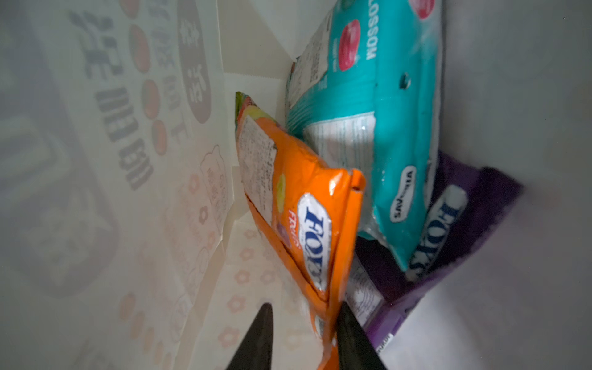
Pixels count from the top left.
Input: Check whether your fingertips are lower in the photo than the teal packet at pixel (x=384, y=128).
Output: yes
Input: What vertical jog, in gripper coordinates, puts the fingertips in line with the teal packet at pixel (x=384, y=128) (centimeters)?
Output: up 7.3
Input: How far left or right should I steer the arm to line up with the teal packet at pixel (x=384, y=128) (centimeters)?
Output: right 3.2
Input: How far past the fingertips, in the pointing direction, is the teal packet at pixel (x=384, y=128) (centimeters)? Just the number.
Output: 1.7
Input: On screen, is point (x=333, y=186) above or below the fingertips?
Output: above
